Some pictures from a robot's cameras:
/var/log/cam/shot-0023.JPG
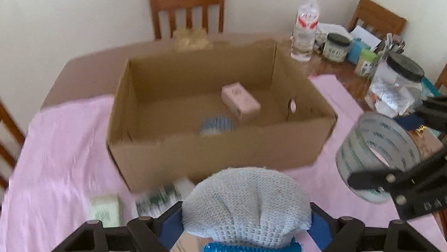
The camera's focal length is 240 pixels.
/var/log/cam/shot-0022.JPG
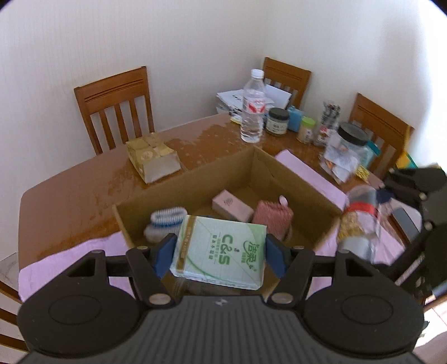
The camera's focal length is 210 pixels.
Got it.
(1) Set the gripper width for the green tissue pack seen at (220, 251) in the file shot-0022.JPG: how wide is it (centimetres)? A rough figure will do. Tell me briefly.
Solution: About 6 cm.
